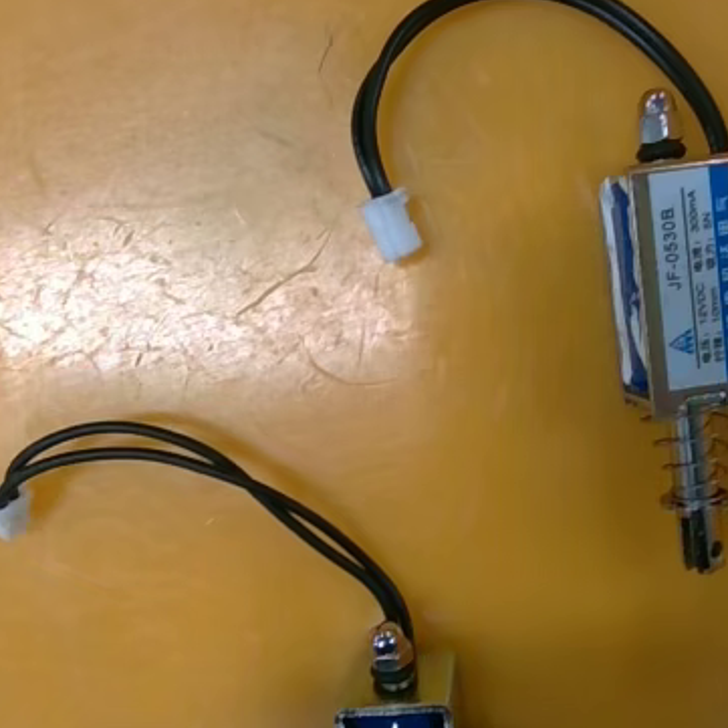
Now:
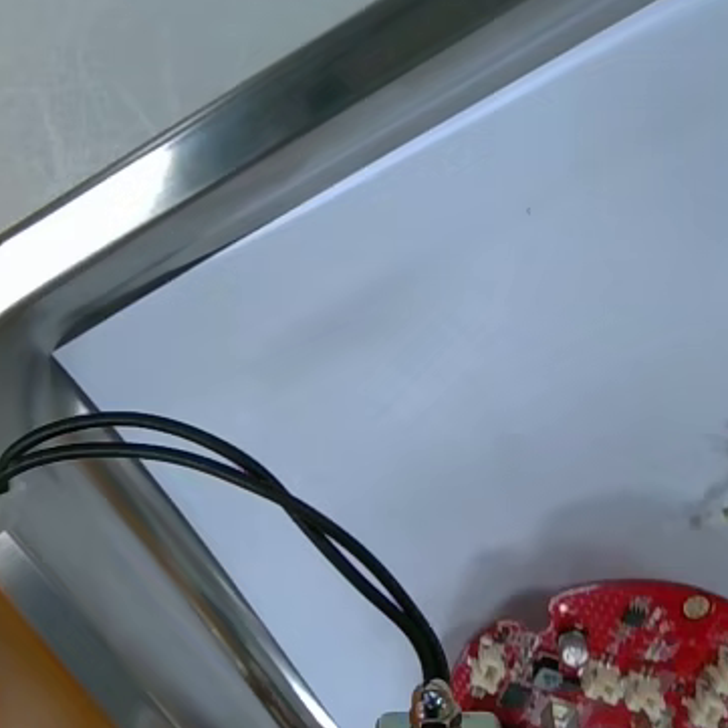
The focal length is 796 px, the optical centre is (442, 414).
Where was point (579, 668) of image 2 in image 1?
out of view
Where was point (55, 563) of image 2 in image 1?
out of view
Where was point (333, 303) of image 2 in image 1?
out of view
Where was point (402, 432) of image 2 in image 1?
out of view
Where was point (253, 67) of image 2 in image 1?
out of view
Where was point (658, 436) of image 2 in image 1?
out of view
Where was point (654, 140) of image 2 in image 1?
out of view
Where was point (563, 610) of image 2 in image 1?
out of view
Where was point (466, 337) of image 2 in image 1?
out of view
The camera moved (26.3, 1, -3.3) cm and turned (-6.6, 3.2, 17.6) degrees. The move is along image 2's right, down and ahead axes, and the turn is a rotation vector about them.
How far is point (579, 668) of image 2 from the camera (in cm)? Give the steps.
Match in image 1: out of view, so can't triangulate
Depth ≈ 18.7 cm
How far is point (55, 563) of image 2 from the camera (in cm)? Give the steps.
Match in image 1: out of view, so can't triangulate
Depth ≈ 15.4 cm
